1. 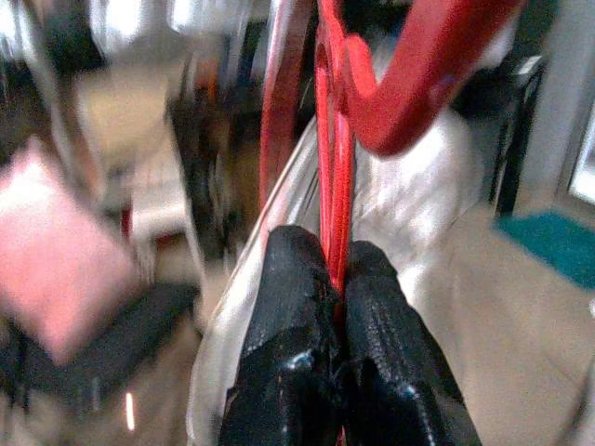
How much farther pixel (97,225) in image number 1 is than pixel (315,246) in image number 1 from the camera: 834 millimeters.
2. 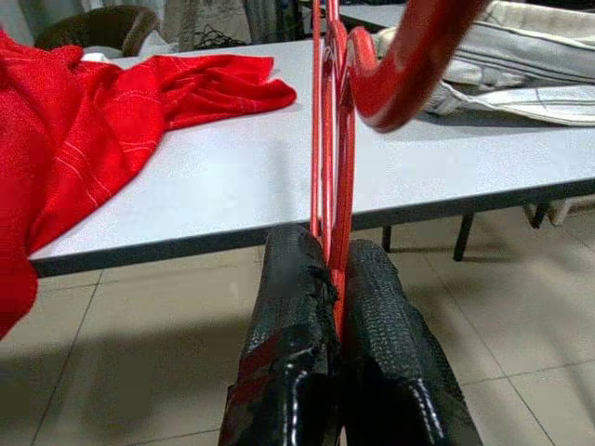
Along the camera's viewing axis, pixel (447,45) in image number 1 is 49 millimeters out.
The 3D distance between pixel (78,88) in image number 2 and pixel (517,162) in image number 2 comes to 400 millimeters.
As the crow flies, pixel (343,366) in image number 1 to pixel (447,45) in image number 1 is 51 millimeters.
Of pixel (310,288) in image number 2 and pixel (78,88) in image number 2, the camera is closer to pixel (310,288) in image number 2.
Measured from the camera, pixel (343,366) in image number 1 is 63 millimeters away.
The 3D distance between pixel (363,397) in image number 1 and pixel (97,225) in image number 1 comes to 982 millimeters.
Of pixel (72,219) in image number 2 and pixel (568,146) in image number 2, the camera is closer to pixel (72,219) in image number 2.
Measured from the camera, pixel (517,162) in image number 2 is 310 millimeters away.
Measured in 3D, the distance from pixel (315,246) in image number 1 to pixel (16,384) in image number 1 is 1079 millimeters.
